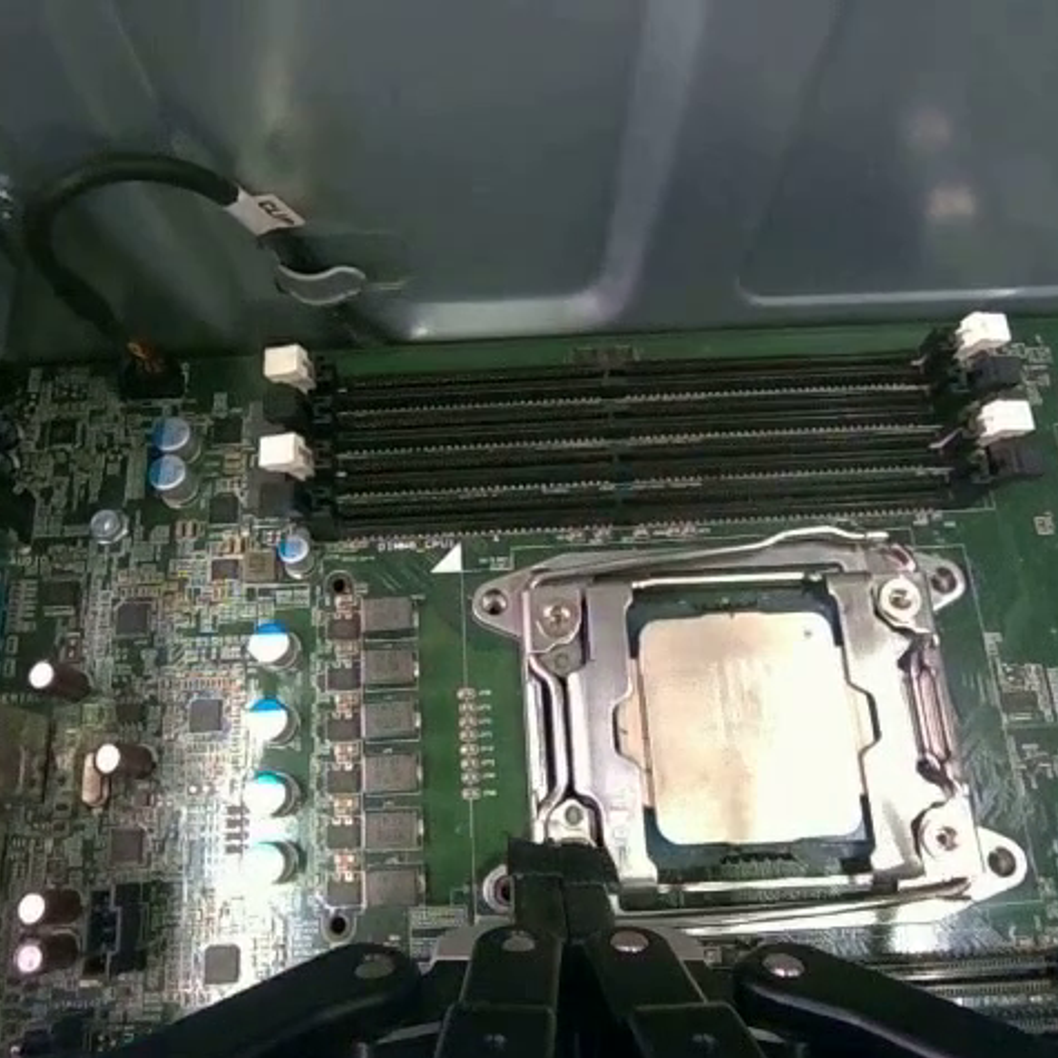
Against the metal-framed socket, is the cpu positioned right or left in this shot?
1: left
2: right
2

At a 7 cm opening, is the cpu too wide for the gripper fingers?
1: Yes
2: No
2

